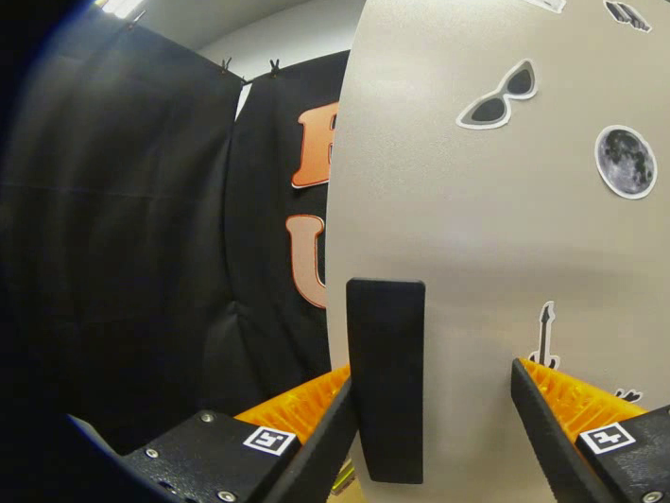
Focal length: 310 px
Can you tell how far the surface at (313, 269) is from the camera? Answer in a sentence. The depth is 0.841 m.
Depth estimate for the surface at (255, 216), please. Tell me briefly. Depth: 0.962 m.
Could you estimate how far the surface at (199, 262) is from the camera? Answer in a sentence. It's about 0.935 m away.
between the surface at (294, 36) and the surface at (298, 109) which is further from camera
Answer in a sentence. It would be the surface at (294, 36).
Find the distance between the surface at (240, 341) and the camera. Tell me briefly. Looks like 0.940 m.
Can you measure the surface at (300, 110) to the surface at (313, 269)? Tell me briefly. approx 0.579 m
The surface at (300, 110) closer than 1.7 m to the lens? Yes
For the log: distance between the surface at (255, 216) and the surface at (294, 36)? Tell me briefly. Approximately 0.942 m.
